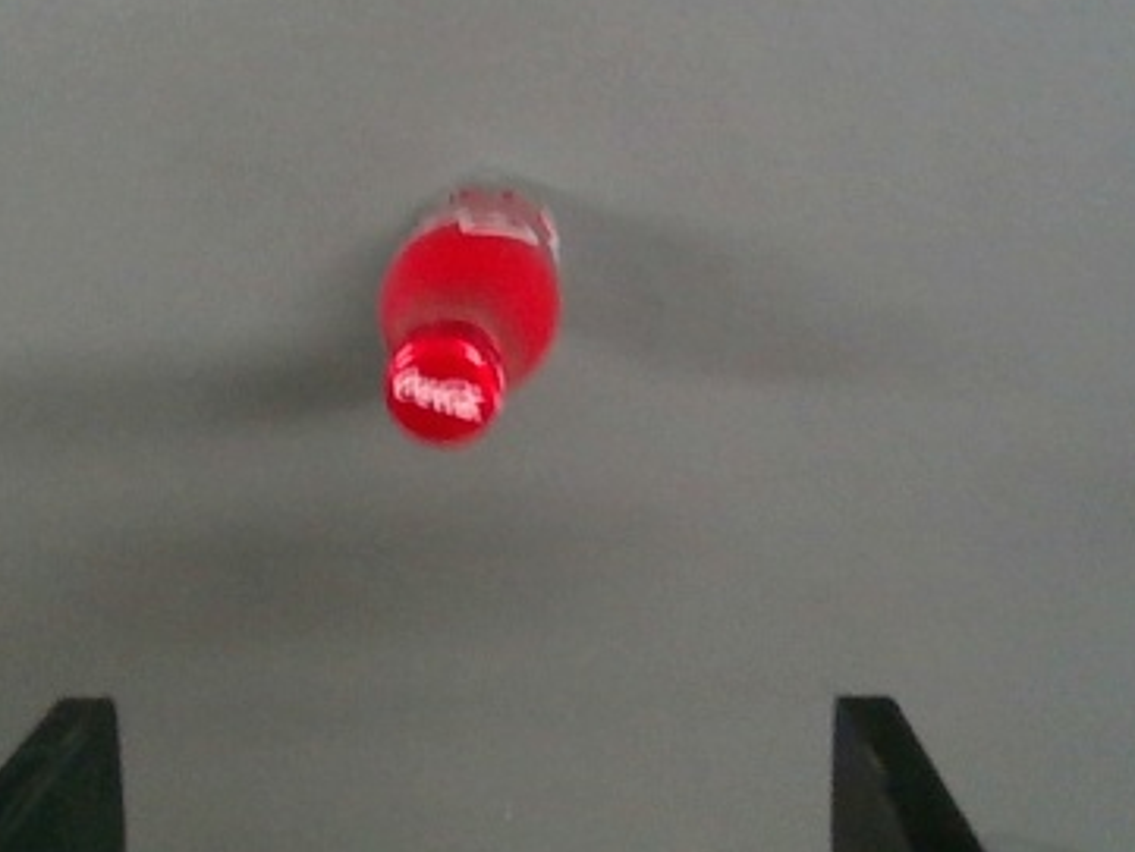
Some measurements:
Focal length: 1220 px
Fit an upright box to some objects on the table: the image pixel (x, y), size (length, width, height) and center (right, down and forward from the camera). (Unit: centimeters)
red Coca-Cola bottle: [470, 303]; [4.3, 4.2, 18.5]; [-2.5, -4.8, 35.5] cm

